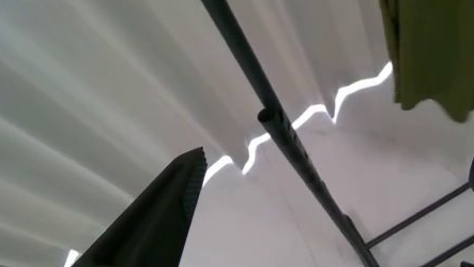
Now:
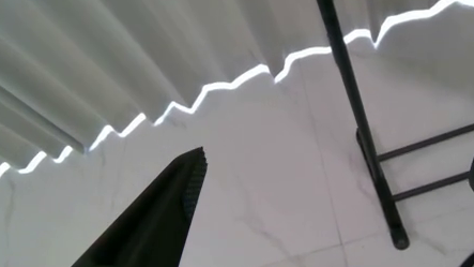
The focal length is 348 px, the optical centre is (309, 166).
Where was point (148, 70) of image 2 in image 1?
[108, 191]
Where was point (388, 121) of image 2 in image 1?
[367, 201]
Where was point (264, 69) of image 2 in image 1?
[228, 160]
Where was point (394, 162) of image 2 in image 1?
[383, 245]
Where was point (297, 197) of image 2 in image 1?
out of view
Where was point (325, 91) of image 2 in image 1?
[297, 176]
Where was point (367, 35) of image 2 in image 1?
[323, 110]
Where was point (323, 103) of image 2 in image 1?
[298, 190]
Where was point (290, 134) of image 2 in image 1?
[272, 230]
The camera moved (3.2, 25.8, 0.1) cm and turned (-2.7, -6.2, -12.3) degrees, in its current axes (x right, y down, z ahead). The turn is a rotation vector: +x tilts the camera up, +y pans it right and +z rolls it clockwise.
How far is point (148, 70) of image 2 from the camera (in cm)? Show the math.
In image 1: (108, 191)
Lens distortion: small
With the camera's turn undone = (108, 191) rotated by (2.7, 6.2, 12.3) degrees = (156, 137)
Parallax in y = 137 - 70 = 67 px
Pixels from centre = 137 - 166 = -29 px
Depth = (focal length · move down - pixels from centre · move ahead) / parallax = (348 · 25.8 - (-29) · 0.1) / 67 = (8978.4 - (-2.9)) / 67 = 8981.3 / 67 = 134.0 cm
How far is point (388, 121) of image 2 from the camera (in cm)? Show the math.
In image 1: (367, 201)
Lens distortion: small
With the camera's turn undone = (367, 201) rotated by (2.7, 6.2, 12.3) degrees = (399, 201)
Parallax in y = 201 - 121 = 80 px
Pixels from centre = 201 - 166 = 35 px
Depth = (focal length · move down - pixels from centre · move ahead) / parallax = (348 · 25.8 - 35 · 0.1) / 80 = (8978.4 - 3.5) / 80 = 8974.9 / 80 = 112.2 cm
